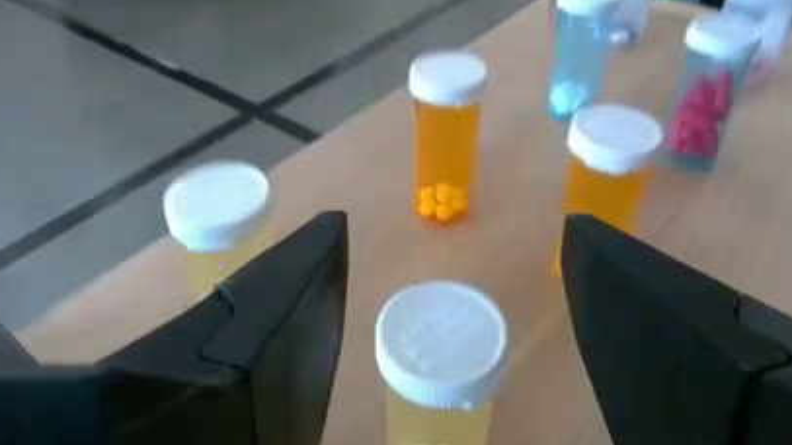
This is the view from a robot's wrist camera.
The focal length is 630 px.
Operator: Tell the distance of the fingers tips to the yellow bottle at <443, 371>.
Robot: about 2.8 centimeters
